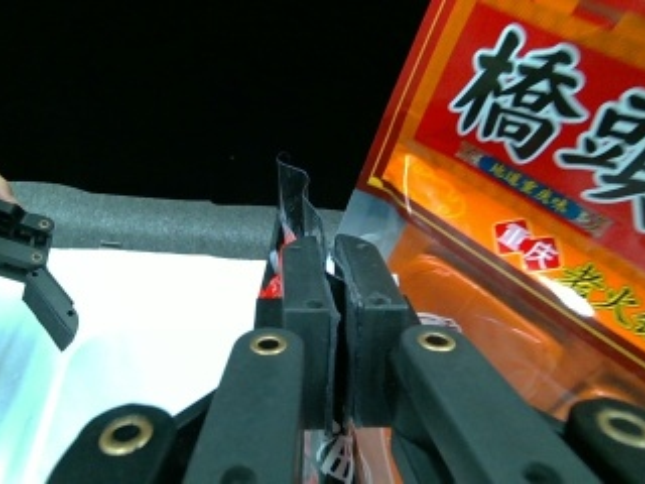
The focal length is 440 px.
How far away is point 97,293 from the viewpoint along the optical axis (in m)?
0.316

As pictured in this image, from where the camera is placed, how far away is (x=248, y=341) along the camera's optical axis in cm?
7.0

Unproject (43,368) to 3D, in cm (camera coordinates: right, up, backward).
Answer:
(-17.8, -8.0, -26.5)

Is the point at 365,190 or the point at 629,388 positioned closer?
the point at 629,388

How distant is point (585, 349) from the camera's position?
5.57 inches

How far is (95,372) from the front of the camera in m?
0.269

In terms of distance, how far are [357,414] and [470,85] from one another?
102mm

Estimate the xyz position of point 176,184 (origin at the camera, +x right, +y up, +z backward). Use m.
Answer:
(-0.347, 0.136, -1.014)

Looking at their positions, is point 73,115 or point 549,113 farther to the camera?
point 73,115

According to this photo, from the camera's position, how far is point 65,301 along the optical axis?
21.1 cm

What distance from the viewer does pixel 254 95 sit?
908 mm

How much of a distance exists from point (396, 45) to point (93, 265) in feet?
2.603

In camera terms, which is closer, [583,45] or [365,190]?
[583,45]

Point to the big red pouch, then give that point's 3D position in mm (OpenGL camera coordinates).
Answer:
(569, 190), at (72, 15, -133)

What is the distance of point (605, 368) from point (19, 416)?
0.945 ft

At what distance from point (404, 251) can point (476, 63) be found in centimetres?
6.7

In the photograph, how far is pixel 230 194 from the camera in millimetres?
1067

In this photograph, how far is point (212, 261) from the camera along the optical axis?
1.190 feet
